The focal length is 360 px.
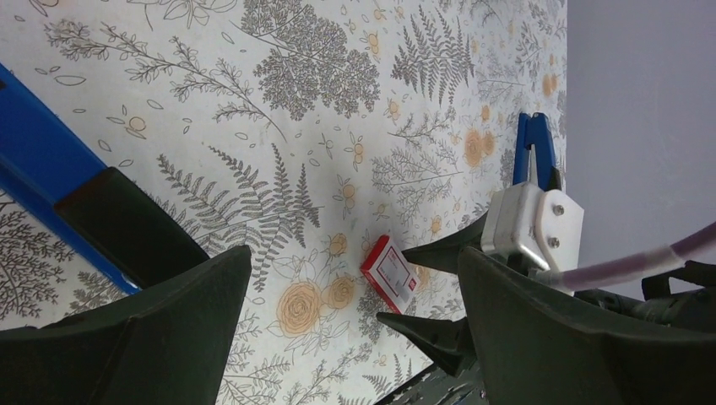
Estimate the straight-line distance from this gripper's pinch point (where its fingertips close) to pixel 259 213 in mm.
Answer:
111

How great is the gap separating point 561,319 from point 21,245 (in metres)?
0.208

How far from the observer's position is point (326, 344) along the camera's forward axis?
28.6 centimetres

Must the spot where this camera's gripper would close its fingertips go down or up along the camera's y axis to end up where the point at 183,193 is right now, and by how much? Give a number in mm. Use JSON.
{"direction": "up", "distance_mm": 26}

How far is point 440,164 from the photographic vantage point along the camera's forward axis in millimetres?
388

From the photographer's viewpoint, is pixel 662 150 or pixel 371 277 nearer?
pixel 371 277

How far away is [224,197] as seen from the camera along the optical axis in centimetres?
22.2

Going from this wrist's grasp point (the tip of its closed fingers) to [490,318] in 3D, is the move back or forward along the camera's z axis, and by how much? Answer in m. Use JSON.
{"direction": "back", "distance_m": 0.036}

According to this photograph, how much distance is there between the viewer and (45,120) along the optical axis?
12.7cm

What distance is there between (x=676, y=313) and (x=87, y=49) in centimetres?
29.8

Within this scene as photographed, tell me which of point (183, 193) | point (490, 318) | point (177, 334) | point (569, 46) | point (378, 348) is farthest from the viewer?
point (569, 46)

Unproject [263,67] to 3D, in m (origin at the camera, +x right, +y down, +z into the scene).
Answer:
(-0.063, -0.091, 0.237)

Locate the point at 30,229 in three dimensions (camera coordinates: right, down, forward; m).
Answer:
(-0.147, 0.010, 0.160)

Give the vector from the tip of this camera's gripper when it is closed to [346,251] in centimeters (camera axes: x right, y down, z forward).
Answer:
(-0.9, 1.8, 14.7)

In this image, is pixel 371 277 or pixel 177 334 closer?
pixel 177 334

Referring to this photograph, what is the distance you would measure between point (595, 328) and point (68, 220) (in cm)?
16.4

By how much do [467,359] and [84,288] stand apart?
22.0 centimetres

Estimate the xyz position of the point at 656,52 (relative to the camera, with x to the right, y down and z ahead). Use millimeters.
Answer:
(524, -272, 635)

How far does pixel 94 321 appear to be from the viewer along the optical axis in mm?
72

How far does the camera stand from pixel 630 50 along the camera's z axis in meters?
0.658

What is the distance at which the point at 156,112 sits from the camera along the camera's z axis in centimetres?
19.4

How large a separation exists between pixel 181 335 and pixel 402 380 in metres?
0.312

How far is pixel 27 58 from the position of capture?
15.7 cm

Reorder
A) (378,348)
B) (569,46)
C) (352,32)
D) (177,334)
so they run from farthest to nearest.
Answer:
(569,46), (378,348), (352,32), (177,334)

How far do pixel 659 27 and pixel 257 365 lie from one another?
82.4 cm

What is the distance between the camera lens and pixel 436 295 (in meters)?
0.394

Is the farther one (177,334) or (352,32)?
(352,32)
